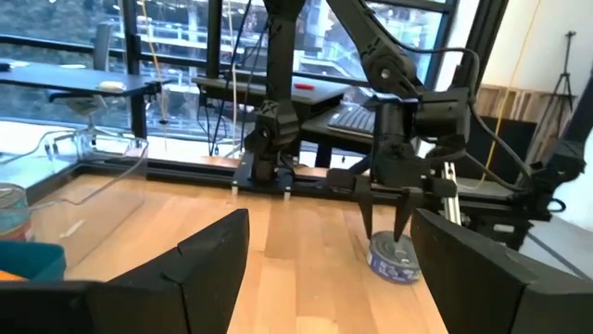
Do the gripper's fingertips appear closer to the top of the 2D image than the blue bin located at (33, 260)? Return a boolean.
True.

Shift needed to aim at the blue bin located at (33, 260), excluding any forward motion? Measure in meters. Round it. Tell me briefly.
Adjust 0.29 m left and 0.14 m down.

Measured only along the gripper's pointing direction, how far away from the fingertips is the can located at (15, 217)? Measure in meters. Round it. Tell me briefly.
The can located at (15, 217): 0.21 m.

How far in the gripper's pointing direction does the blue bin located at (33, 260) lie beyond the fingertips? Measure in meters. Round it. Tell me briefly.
About 0.17 m.

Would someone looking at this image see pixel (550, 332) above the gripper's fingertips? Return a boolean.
False.

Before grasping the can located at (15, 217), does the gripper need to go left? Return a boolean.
True

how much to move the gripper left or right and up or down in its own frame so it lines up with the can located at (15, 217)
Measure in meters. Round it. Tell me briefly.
Shift 0.34 m left and 0.12 m down.

